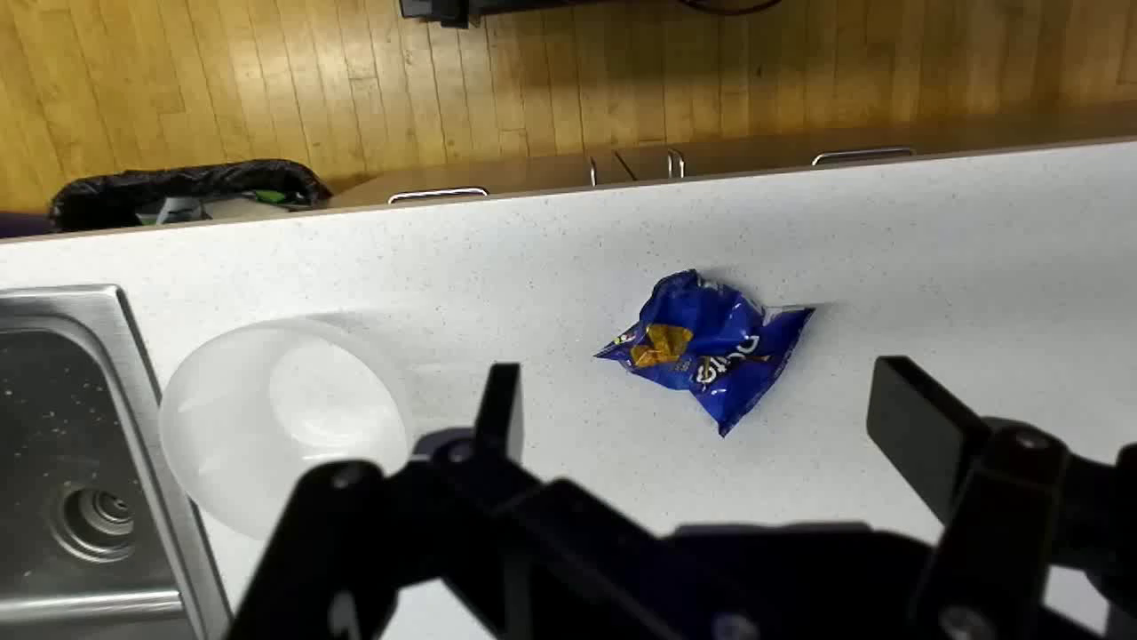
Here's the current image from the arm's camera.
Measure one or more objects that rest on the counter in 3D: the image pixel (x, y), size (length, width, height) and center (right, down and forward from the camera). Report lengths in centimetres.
1. blue snack bag: [697, 335]; [13.1, 11.8, 5.7]; [11.5, 1.1, 55.4] cm

